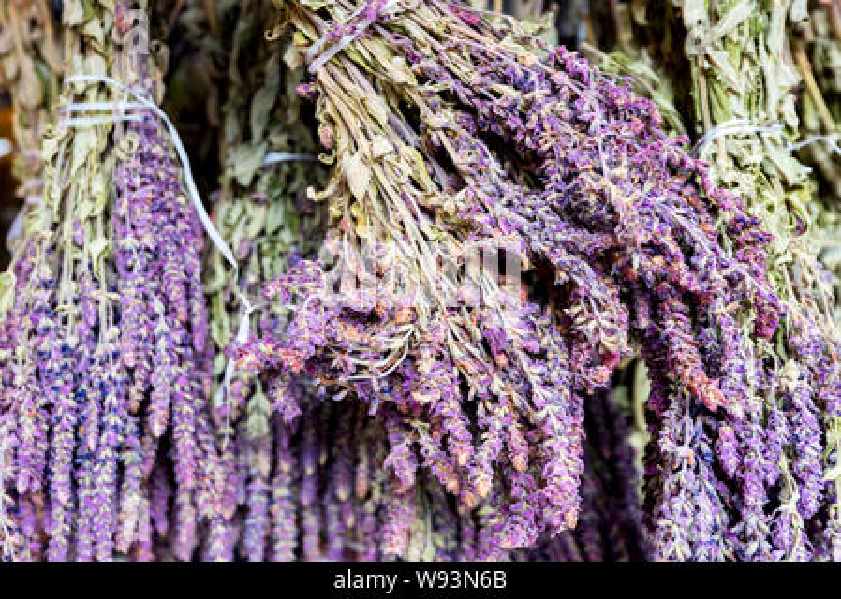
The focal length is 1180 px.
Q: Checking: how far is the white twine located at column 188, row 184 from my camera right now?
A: It's 58.5 centimetres away.
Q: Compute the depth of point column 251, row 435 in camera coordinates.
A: It's about 59.0 centimetres away.
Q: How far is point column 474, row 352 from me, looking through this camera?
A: 50.4 centimetres from the camera.
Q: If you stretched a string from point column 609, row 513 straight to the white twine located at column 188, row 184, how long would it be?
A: Around 28.2 centimetres, point to point.
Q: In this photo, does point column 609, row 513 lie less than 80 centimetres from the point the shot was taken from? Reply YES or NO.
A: YES
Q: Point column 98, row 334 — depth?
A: Close to 56.2 centimetres.
